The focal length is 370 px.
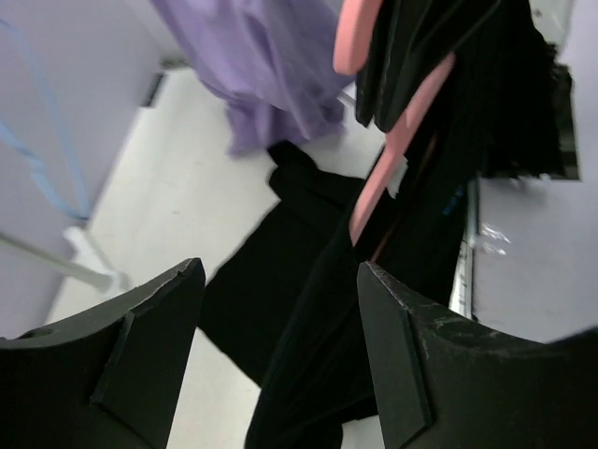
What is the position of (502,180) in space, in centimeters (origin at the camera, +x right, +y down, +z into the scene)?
(30.5, -6.9, 52.7)

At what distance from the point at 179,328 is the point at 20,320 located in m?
0.740

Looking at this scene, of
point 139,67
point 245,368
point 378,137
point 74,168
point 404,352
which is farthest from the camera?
point 139,67

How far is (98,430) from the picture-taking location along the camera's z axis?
76 millimetres

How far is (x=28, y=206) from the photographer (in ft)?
2.241

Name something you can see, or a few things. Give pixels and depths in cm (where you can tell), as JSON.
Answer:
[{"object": "hanger", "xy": [381, 176]}, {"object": "t-shirt", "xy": [319, 327], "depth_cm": 21.4}]

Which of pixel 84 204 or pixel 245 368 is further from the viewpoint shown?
pixel 84 204

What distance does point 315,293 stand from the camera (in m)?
0.204

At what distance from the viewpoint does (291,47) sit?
0.390 metres

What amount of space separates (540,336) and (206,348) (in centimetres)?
45.8

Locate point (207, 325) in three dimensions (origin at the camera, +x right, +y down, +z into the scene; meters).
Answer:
(-0.135, 0.155, 0.588)

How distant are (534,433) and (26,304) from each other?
0.843m

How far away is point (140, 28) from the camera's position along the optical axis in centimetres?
88.0

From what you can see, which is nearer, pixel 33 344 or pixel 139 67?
pixel 33 344

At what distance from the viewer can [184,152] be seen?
0.775 meters

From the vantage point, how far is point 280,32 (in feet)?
1.217

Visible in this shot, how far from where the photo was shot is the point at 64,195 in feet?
2.430

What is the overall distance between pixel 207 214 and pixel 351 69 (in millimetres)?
578
